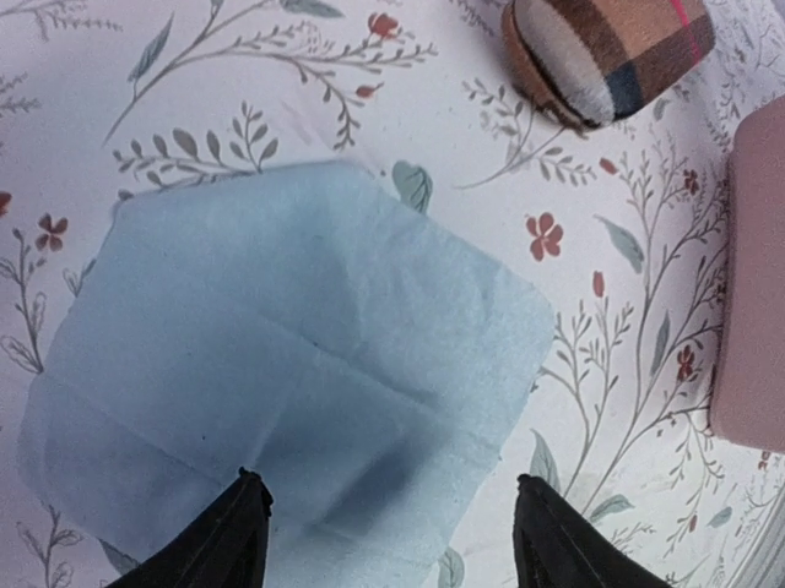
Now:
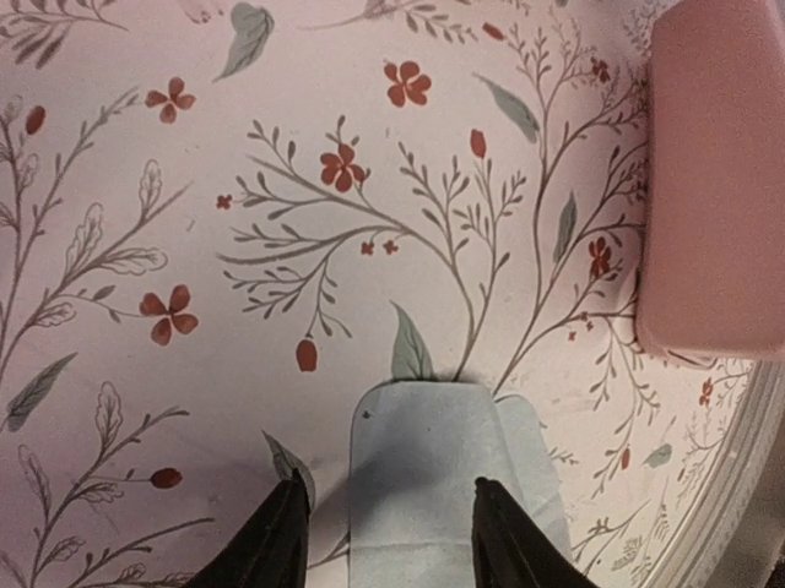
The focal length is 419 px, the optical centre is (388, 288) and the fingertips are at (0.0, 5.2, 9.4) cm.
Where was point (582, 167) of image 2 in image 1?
[675, 285]
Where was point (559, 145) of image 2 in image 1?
[659, 269]
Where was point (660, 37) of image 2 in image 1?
[743, 135]
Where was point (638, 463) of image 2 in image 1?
[703, 525]
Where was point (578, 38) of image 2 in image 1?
[673, 152]
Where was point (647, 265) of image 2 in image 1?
[721, 361]
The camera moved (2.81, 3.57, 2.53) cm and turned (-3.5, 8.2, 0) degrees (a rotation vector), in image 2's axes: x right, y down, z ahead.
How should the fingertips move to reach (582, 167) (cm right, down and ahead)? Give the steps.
In image 1: (675, 285)
Lens distortion: too large to triangulate
Estimated depth ≈ 14.5 cm
Right of the camera ≈ 7.4 cm
Down from the camera ≈ -4.7 cm
Offset = (right, down, depth) - fingertips = (7.4, -4.7, 14.5) - (0.0, 5.2, 9.4) = (7.4, -9.9, 5.1) cm
Would closing now pinch that exact spot? no
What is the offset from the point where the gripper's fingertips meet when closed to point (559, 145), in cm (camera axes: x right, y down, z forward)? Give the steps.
In image 1: (659, 269)
Lens distortion: too large to triangulate
Estimated depth ≈ 14.1 cm
Right of the camera ≈ 6.4 cm
Down from the camera ≈ -5.3 cm
Offset = (right, down, depth) - fingertips = (6.4, -5.3, 14.1) - (0.0, 5.2, 9.4) = (6.4, -10.5, 4.7) cm
Would closing now pinch that exact spot? no
